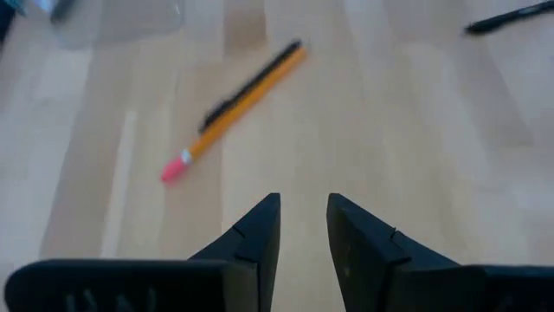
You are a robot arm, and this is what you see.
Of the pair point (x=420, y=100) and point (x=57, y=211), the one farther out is point (x=420, y=100).
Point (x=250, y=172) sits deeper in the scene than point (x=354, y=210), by 0.153 m.
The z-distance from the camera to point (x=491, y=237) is 0.212 m.
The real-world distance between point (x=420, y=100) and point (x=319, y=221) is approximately 0.152 m.
